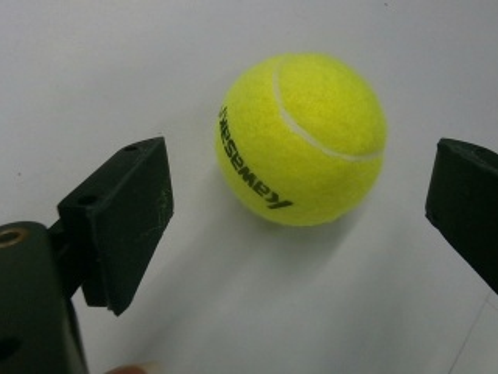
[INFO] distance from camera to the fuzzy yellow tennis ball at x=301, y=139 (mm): 107
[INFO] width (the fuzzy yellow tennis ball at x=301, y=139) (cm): 6
